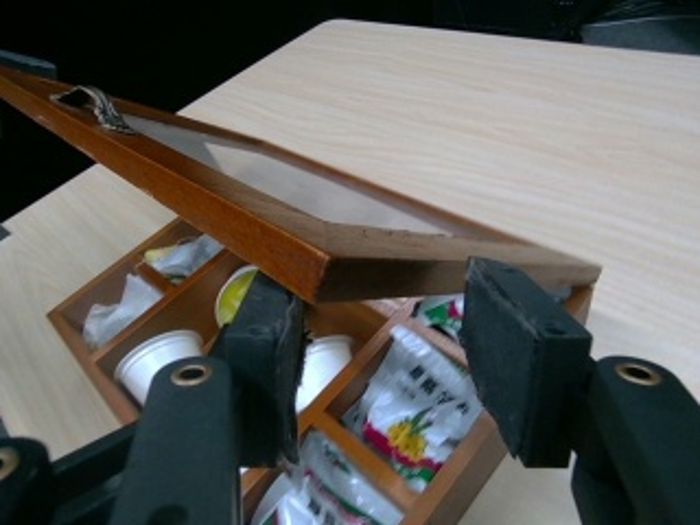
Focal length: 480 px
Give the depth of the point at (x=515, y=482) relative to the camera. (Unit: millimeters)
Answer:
224
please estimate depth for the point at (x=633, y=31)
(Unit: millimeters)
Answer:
1714
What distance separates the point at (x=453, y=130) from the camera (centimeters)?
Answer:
43.7
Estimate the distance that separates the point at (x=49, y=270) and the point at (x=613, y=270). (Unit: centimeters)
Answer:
45.4
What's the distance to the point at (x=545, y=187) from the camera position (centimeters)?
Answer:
35.9
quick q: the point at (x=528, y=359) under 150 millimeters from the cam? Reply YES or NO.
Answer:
YES
